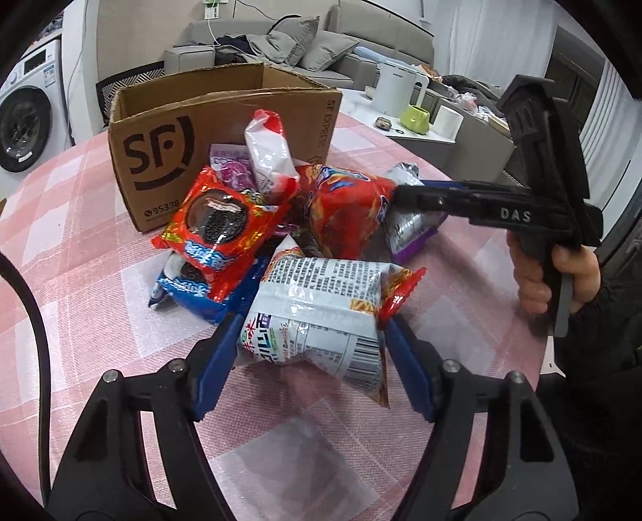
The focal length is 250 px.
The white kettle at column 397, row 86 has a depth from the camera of 101 centimetres.
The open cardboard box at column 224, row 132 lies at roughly 21 centimetres from the camera.
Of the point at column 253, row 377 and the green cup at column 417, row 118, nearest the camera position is the point at column 253, row 377.
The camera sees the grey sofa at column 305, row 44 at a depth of 170 centimetres.
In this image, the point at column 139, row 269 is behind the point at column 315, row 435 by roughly 6 centimetres.
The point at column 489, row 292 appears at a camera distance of 26 centimetres.
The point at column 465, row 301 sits 24 centimetres from the camera.
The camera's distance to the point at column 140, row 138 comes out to 16 centimetres.
